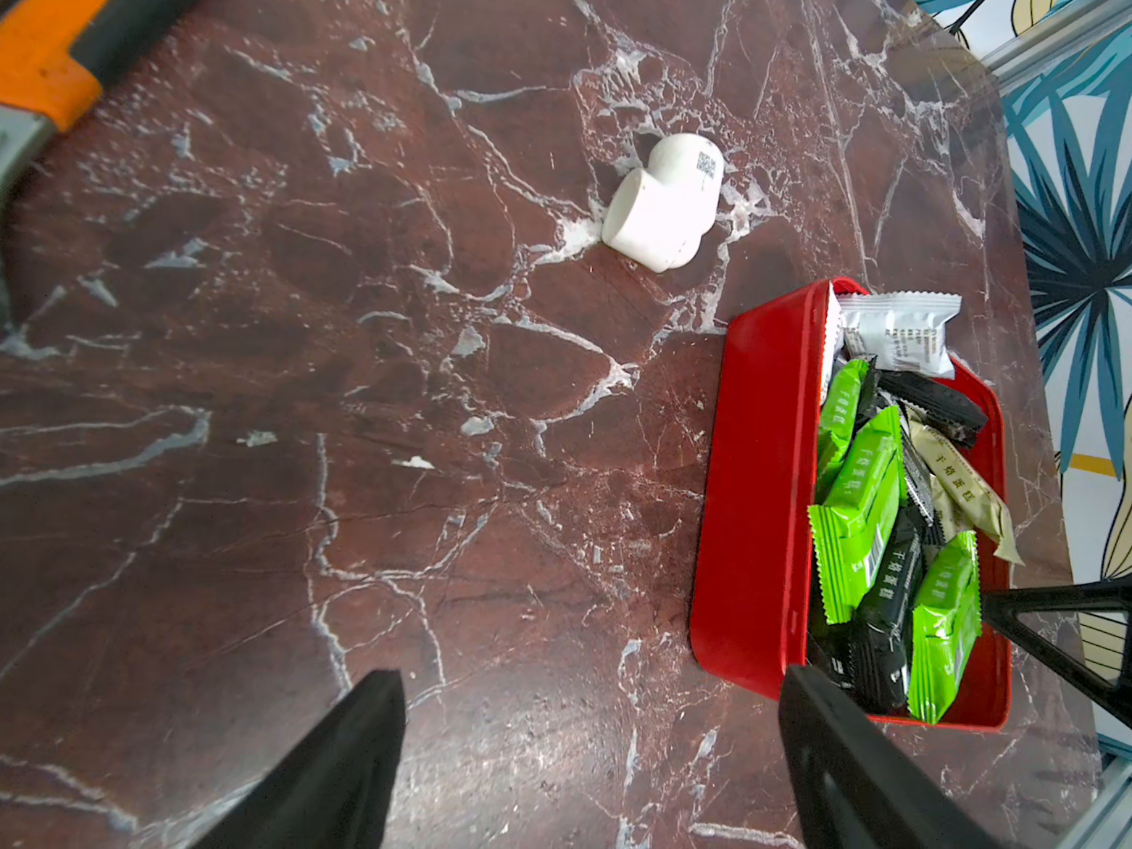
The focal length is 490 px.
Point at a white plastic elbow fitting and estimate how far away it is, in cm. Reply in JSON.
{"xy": [662, 212], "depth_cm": 21.5}
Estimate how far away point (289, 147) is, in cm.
17.2
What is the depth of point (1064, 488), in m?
0.550
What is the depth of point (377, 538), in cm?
17.1
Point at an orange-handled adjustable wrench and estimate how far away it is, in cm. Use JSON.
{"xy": [67, 31], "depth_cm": 13.4}
